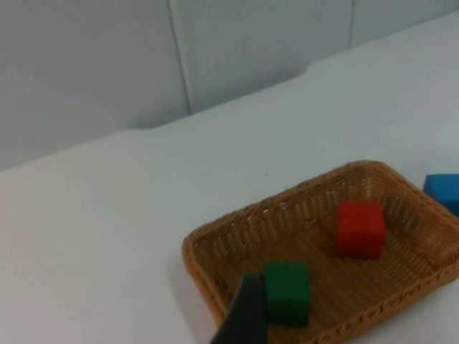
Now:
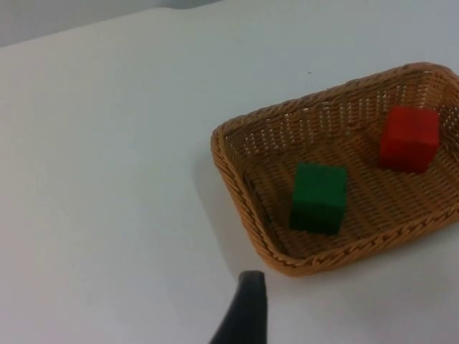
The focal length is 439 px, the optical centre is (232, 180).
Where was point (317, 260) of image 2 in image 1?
out of view
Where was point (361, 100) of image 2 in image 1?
[313, 198]
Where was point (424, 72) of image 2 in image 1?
[363, 168]
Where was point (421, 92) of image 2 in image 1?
[365, 186]
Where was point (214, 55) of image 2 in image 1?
[180, 167]
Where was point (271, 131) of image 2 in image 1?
[237, 234]
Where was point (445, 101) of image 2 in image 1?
[386, 191]
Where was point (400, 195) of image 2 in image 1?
[360, 281]
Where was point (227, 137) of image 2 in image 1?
[197, 244]
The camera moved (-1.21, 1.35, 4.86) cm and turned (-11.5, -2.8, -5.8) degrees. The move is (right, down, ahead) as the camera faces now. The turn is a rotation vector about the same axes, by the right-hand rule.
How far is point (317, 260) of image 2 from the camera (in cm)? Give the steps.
Match in image 1: out of view, so can't triangulate
Estimated depth ≈ 36.1 cm
